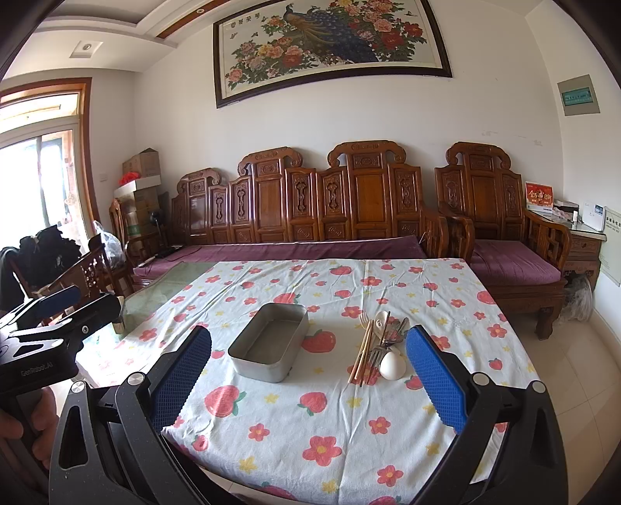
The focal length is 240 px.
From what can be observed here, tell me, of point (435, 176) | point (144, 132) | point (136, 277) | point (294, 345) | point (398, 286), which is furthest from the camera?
point (144, 132)

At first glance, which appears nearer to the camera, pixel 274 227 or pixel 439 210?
pixel 439 210

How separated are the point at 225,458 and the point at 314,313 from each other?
0.437 meters

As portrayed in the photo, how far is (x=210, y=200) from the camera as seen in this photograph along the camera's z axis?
183.0 cm

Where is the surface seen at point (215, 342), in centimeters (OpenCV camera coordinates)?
(-23.9, 20.4, 55.2)

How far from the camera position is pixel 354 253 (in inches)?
51.18

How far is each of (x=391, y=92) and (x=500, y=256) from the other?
1.226m

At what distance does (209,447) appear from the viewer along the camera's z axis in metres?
0.280

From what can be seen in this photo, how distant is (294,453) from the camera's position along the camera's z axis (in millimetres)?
276

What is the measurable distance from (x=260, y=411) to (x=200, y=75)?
2397 mm

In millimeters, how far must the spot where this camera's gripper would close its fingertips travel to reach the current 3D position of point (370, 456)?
291

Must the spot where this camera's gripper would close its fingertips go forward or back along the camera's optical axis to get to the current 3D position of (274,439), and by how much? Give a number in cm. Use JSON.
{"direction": "forward", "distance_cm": 17.3}

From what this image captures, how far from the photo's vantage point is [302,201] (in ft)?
5.264

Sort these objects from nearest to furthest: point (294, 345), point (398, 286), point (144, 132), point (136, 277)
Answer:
1. point (294, 345)
2. point (398, 286)
3. point (136, 277)
4. point (144, 132)

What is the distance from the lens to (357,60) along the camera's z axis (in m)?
1.183

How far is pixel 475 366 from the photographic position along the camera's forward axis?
0.360 meters

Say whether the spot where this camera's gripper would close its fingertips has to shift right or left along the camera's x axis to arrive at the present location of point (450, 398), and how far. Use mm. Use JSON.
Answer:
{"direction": "right", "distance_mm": 52}

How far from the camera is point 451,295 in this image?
0.610 metres

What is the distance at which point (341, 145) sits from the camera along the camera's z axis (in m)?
1.443

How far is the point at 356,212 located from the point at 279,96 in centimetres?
103.7

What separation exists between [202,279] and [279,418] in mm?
747

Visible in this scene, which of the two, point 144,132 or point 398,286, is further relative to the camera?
point 144,132

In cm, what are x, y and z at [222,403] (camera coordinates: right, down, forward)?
(-16.3, 26.6, 37.3)

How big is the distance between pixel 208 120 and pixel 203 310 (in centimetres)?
172.2

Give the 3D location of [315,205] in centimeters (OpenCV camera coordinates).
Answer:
(4.4, -37.9, 158.3)

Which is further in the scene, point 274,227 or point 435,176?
point 274,227

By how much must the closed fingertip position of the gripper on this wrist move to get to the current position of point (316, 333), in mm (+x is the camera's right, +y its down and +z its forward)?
(15, 135, 425)
